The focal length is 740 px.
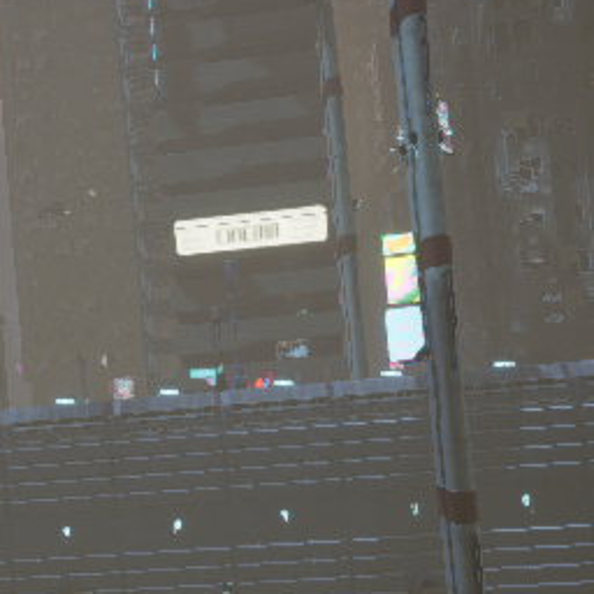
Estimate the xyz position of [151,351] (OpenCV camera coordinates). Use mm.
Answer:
(-11007, 4127, 54461)

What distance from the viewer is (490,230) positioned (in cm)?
5499

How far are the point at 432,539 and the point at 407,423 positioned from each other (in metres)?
6.06

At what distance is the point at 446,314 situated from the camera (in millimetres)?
27724

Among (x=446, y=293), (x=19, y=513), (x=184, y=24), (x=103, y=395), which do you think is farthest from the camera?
(x=103, y=395)

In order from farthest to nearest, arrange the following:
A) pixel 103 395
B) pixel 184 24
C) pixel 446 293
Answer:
1. pixel 103 395
2. pixel 184 24
3. pixel 446 293

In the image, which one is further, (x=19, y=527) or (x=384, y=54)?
(x=384, y=54)

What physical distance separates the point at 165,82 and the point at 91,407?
2497 cm

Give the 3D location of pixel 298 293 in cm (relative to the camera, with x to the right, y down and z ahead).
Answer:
(-34, -9, 5268)

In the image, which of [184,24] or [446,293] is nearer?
[446,293]

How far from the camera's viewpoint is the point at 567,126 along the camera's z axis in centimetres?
5655

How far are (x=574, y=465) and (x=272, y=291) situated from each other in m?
20.9

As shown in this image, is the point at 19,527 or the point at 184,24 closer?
the point at 19,527

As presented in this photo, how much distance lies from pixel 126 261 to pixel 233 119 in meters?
28.9

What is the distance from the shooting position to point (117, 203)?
77.6 metres

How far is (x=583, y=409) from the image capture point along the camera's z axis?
4136 centimetres

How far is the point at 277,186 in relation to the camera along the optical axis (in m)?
52.7

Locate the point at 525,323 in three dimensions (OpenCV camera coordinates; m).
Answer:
(14.14, 2.02, 53.04)

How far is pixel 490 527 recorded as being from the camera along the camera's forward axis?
40.6 metres

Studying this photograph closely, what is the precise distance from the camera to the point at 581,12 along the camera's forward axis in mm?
55908

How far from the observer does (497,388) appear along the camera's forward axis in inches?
1632

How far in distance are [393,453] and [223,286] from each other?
693 inches

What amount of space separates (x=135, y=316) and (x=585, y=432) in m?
48.2
